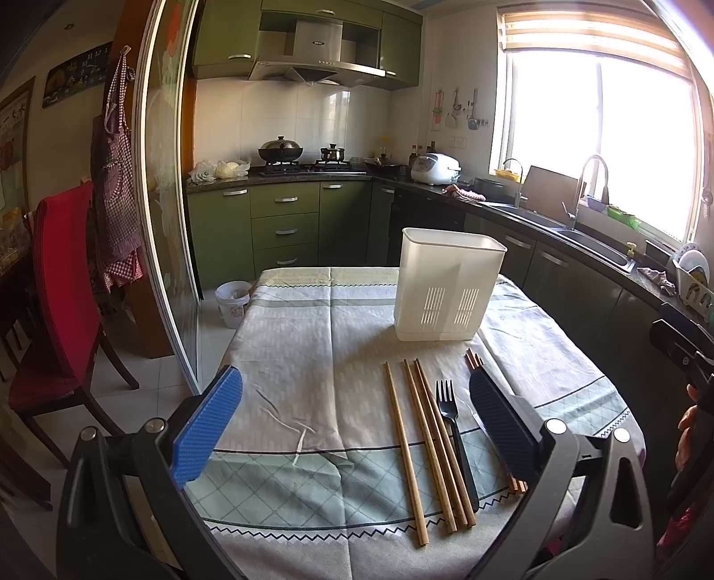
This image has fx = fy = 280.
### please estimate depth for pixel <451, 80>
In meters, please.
I'd estimate 1.558 m.

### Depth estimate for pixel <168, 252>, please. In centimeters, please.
It's 95.4 cm away.

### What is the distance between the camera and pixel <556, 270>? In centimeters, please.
Roughly 82.9 cm from the viewpoint.

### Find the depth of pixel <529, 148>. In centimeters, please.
I'd say 134.6 cm.

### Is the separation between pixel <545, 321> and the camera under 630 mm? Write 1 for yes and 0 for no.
1

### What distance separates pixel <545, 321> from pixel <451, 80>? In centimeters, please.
approx 205.5 cm

